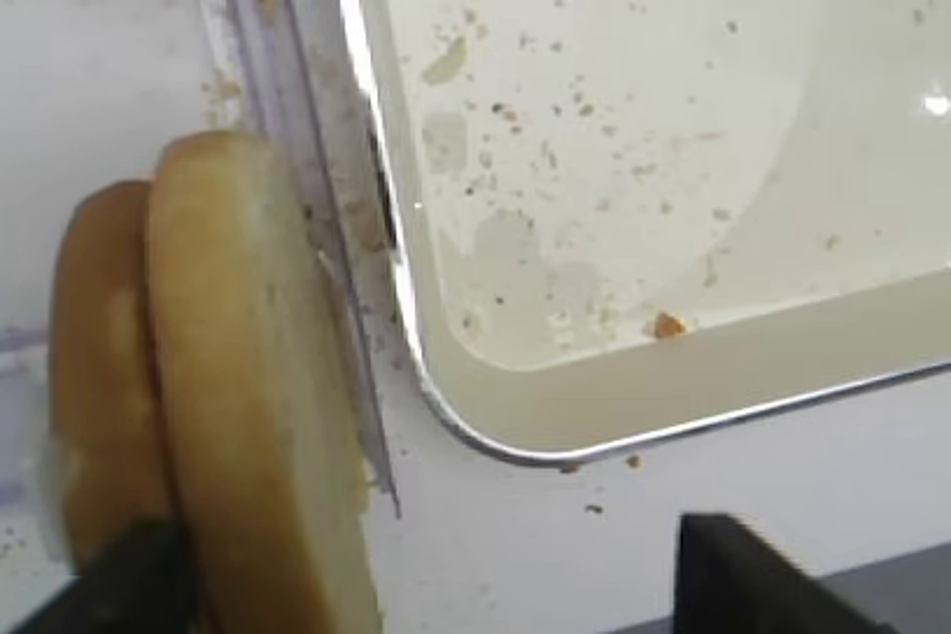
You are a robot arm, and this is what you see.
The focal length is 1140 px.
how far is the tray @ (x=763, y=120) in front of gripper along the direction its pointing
12.5 cm
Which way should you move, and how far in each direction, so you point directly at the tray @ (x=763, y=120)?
right: 6.6 cm and up: 2.7 cm
